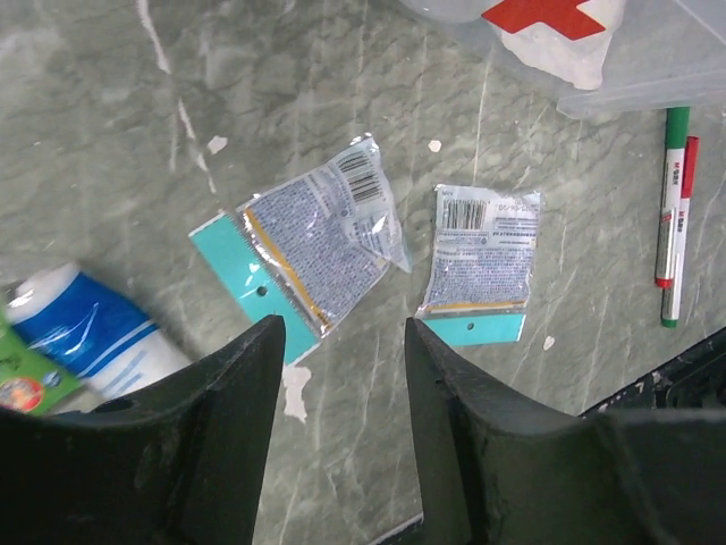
### State the lateral offset of the green packet with respect to the gripper tips. (Unit: centimeters) Tell me briefly.
Best guess: 13.0 cm to the left.

### Q: lateral offset of the red cross label from the end effector's fingertips. (Unit: centimeters) Tell me briefly.
Around 6.3 cm to the right.

### How far in front of the tool tip does the red cross label sit along the approach axis, ignoring sideways offset in centimeters? Answer in a sentence.
I'd say 12.7 cm.

